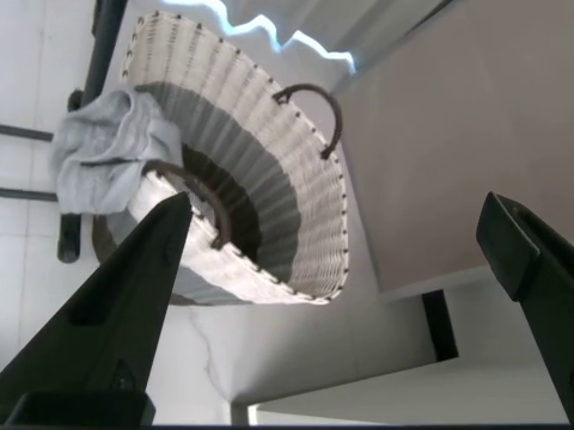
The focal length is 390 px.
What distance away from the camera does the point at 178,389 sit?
86.6 cm

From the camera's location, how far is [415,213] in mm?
1186

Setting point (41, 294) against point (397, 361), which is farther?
point (397, 361)

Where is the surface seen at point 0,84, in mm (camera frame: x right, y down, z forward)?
(-628, -288, 876)

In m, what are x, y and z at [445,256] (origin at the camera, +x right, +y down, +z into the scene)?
(0.463, 0.121, 1.107)

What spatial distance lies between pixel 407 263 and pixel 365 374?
35.9 cm

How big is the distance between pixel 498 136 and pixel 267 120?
25.90 inches

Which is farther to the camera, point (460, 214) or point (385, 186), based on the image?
point (385, 186)

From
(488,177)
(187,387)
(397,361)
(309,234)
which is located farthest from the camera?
(397,361)

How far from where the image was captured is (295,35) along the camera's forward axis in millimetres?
1450

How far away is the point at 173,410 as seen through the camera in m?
0.850

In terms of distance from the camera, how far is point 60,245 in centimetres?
82.3

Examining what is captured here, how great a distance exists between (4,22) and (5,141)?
12.15 inches

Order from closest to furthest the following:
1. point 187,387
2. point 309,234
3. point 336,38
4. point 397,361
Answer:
point 309,234 → point 187,387 → point 397,361 → point 336,38

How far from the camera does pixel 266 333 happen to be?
1013 millimetres

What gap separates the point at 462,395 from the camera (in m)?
0.681

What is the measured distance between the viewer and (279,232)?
2.786ft

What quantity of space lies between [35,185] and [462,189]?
105.9cm

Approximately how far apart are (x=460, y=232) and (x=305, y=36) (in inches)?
36.18

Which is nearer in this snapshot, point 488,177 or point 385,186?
point 488,177

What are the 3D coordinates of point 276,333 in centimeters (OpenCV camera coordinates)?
(-2.6, 31.6, 103.0)

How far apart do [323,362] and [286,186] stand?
54.4 cm

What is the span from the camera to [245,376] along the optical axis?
37.55 inches
